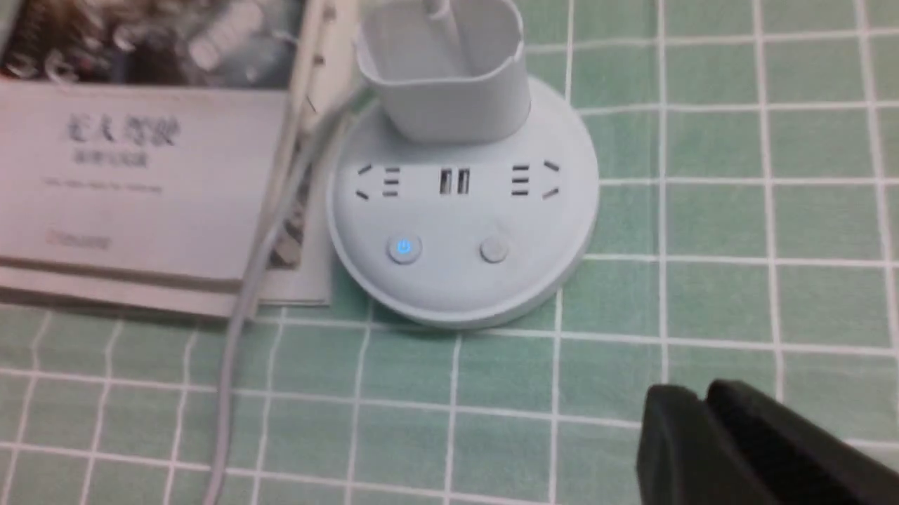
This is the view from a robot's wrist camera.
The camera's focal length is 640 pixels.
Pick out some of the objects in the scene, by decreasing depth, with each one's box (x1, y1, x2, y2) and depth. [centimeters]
- book: [0, 0, 331, 316]; 34.0 cm
- book: [260, 0, 360, 305]; 33.4 cm
- white round power strip: [327, 79, 599, 329]; 29.7 cm

